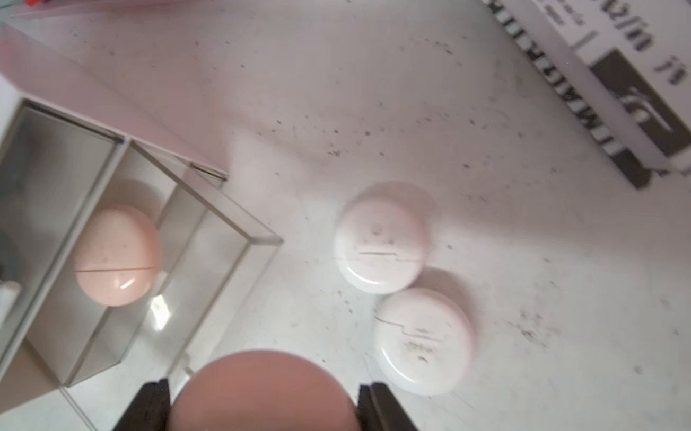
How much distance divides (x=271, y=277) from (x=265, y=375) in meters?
0.143

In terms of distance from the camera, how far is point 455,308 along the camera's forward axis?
20.0 centimetres

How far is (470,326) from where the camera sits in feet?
0.653

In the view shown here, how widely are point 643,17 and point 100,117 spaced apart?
22.0 cm

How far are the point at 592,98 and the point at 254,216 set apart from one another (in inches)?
7.21

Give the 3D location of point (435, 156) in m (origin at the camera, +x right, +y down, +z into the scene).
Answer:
(0.049, -0.032, 0.219)

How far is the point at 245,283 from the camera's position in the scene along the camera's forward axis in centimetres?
22.9

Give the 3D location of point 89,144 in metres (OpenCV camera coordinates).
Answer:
(-0.103, -0.027, 0.125)

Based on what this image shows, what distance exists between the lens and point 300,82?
9.12 inches

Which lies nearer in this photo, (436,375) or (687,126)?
(687,126)

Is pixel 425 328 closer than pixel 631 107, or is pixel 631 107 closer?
pixel 631 107

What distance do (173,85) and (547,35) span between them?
225 mm

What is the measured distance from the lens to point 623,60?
0.165 metres

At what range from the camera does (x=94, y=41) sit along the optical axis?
0.255 metres

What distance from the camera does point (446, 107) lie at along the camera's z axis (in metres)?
0.220

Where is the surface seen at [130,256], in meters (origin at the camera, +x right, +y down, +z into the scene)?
(-0.111, 0.020, 0.167)

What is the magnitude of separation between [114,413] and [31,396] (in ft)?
0.256

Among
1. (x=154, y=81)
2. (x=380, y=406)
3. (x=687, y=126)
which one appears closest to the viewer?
(x=380, y=406)

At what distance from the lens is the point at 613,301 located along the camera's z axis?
20.6 centimetres

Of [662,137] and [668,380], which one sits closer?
[662,137]

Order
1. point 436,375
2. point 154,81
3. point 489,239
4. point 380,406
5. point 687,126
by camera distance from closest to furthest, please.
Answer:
point 380,406 < point 687,126 < point 436,375 < point 489,239 < point 154,81

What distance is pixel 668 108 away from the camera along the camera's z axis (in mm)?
165

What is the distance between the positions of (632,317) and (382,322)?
11.6 cm
